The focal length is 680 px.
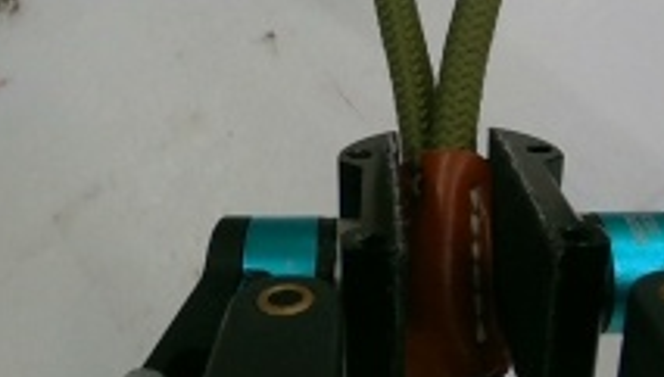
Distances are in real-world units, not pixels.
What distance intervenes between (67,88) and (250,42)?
90 mm

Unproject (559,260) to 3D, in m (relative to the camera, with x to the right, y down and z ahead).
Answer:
(0.025, 0.008, 0.074)

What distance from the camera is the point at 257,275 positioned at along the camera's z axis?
0.084 metres

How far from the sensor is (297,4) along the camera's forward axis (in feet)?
1.026

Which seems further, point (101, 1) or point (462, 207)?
point (101, 1)

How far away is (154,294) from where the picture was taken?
261mm

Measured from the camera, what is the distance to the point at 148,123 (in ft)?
0.987

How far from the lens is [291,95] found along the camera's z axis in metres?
0.289

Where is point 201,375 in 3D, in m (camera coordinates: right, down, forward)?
(-0.014, 0.020, 0.074)

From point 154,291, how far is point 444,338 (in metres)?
0.187

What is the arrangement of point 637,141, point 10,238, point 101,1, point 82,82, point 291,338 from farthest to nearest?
point 101,1, point 82,82, point 10,238, point 637,141, point 291,338

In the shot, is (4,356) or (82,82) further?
(82,82)

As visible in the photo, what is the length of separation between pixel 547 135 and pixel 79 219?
0.625 ft

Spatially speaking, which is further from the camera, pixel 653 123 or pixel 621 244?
pixel 653 123

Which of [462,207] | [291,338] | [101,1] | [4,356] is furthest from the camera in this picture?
[101,1]

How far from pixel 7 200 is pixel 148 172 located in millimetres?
64

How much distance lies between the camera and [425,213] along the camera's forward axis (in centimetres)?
9.9

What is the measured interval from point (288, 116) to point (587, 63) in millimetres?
123

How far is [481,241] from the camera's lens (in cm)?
9.8

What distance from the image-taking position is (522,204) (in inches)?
3.38

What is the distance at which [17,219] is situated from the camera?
293mm

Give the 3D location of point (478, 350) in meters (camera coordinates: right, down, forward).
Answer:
(0.021, 0.023, 0.094)
